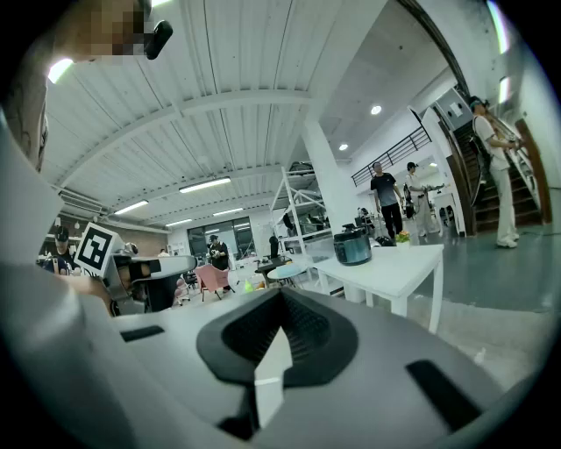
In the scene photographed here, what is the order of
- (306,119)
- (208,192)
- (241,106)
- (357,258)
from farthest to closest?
(208,192)
(306,119)
(241,106)
(357,258)

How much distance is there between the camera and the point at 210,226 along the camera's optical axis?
522.2 centimetres

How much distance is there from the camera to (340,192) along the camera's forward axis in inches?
62.66

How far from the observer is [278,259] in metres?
2.733

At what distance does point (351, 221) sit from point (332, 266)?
0.839m

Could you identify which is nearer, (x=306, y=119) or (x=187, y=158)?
(x=306, y=119)

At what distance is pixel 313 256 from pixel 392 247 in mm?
1021

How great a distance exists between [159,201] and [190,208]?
1401 millimetres

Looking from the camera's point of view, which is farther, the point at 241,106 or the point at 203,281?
the point at 203,281

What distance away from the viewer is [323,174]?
1636mm

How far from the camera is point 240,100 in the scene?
120.3cm

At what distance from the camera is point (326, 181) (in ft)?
5.257

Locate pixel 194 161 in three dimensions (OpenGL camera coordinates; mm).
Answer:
(-1730, 1190, -2254)

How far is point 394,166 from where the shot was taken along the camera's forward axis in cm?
496.2

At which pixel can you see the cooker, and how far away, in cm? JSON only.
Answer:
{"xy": [353, 246], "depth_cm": 79.7}

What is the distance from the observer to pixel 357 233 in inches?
31.60

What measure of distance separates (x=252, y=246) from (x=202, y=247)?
2.167 meters

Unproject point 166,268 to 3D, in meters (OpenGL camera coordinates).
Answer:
(-0.164, -0.069, -0.149)
